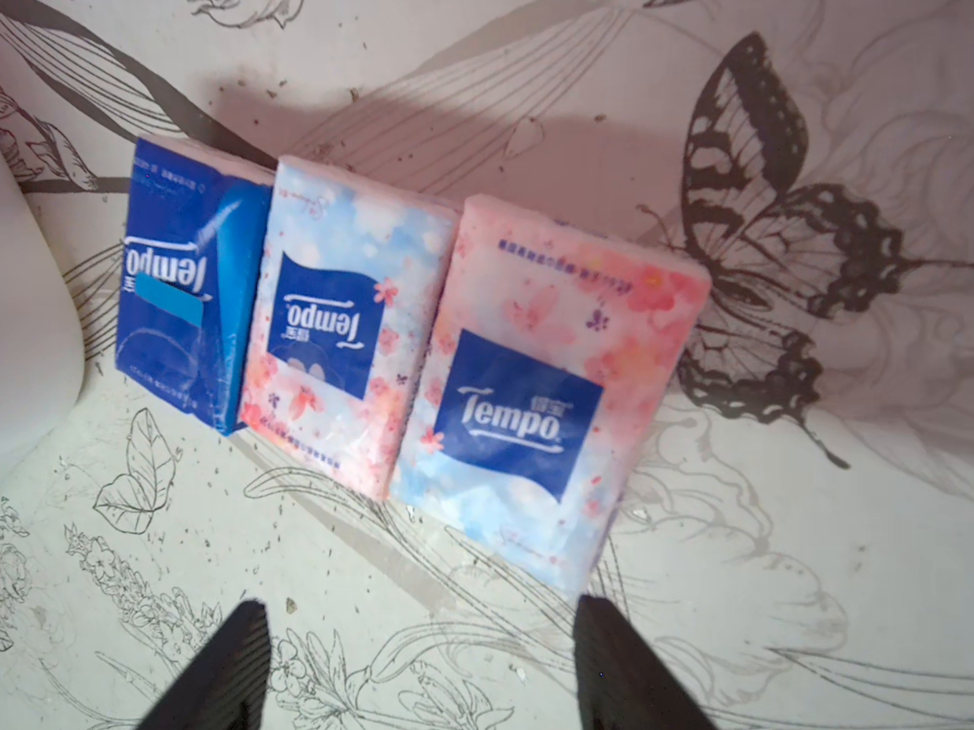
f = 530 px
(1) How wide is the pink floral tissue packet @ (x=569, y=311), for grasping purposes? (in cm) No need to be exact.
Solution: 5
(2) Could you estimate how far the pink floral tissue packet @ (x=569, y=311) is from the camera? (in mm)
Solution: 110
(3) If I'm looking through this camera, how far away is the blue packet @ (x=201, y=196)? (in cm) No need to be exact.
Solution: 15
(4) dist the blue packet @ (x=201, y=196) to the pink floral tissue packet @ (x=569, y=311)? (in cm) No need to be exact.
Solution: 10
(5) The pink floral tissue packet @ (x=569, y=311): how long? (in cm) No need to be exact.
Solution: 7
